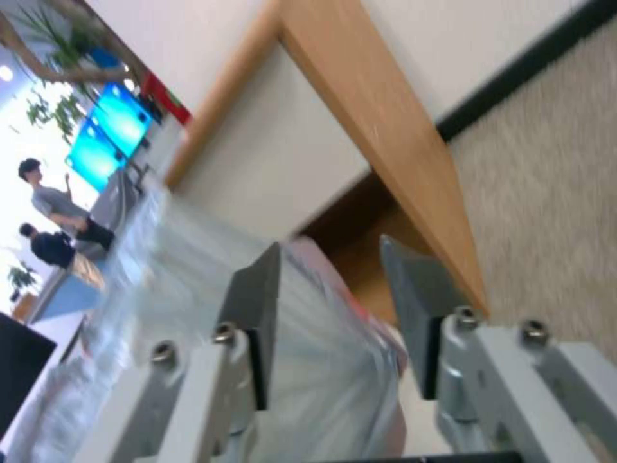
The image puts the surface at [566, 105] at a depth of 560 millimeters.
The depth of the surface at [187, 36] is 670 millimeters.
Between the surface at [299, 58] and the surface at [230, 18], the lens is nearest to the surface at [299, 58].
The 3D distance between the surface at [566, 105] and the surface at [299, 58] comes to 541 millimeters.
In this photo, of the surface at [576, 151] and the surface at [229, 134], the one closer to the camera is the surface at [229, 134].
